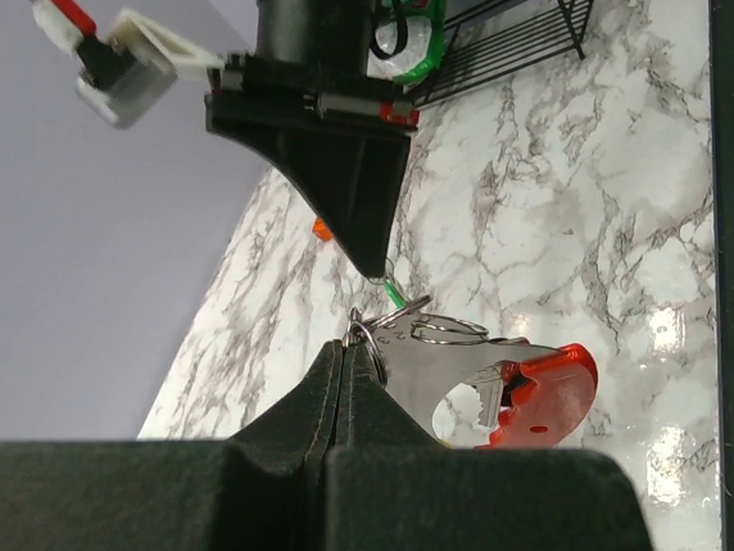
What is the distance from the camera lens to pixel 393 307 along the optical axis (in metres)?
0.537

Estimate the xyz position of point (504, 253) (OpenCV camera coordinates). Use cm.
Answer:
(13.2, -2.1, 48.0)

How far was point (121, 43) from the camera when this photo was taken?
0.223 m

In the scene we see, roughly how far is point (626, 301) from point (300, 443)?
0.367m

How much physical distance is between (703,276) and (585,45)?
33.8 cm

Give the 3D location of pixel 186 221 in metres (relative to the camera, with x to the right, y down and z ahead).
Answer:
(-0.299, -0.089, 0.835)

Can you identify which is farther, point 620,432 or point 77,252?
point 77,252

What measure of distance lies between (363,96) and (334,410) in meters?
0.180

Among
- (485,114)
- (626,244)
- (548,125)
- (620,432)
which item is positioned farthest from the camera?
(485,114)

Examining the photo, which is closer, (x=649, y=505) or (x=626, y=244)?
(x=649, y=505)

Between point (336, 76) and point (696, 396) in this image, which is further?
point (696, 396)

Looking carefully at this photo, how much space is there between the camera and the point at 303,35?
0.234 metres

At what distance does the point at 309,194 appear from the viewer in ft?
0.861

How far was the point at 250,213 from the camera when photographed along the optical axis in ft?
2.928

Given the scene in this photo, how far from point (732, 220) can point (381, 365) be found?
347 mm

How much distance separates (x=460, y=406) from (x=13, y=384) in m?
0.565

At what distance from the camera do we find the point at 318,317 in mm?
606

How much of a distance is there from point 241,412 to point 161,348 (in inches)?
9.91

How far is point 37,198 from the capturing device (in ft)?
2.193

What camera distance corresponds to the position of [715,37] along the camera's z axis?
0.466 meters

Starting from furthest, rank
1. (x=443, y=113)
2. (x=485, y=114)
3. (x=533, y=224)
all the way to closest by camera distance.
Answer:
(x=443, y=113), (x=485, y=114), (x=533, y=224)

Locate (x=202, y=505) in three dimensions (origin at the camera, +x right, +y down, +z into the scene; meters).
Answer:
(-0.011, 0.015, 0.032)

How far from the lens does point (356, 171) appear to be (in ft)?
0.868
